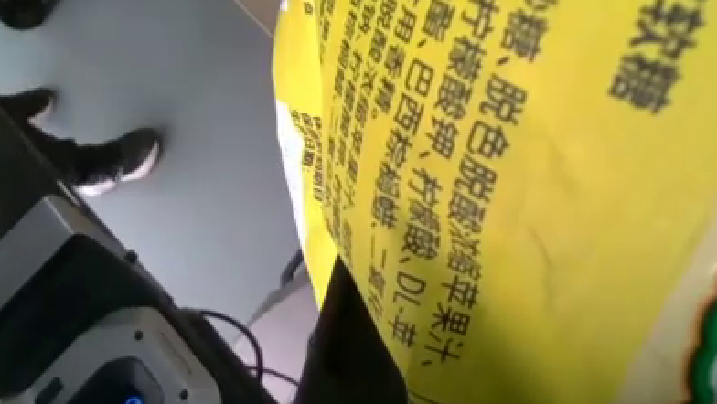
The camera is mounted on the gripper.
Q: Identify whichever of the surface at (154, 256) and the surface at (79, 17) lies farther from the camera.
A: surface at (79, 17)
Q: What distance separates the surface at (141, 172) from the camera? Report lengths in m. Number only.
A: 1.54
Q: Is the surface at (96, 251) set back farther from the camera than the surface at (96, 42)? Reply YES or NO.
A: NO
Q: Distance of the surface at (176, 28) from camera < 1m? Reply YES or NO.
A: NO
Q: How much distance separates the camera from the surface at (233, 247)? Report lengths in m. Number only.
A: 1.39
